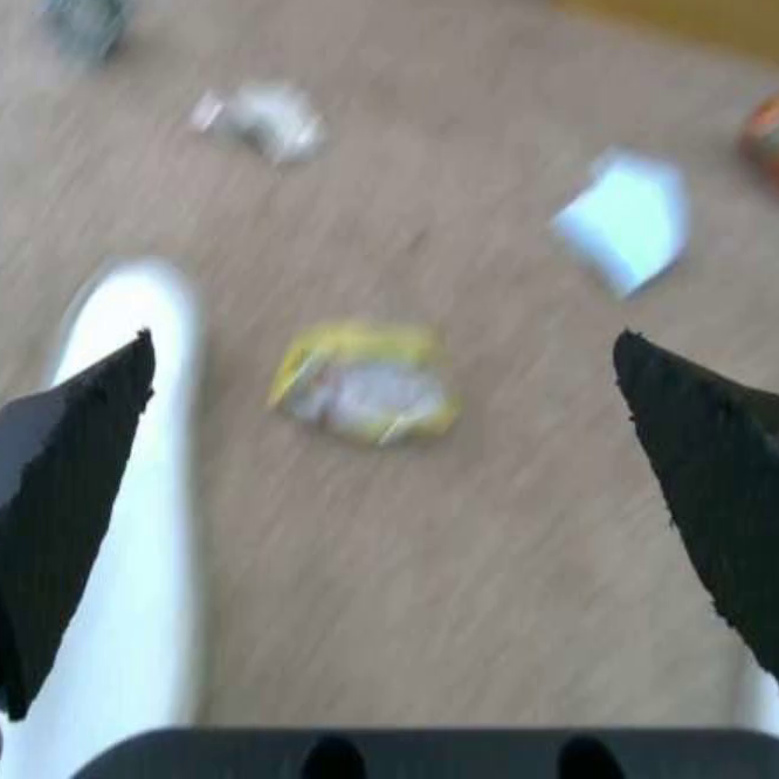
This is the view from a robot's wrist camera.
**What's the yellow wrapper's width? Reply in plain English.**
The breadth of the yellow wrapper is about 82 mm.

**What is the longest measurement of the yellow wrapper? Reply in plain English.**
The physical length of the yellow wrapper comes to roughly 118 mm.

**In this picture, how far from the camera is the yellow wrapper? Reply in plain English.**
The yellow wrapper appears at a camera distance of 362 mm.

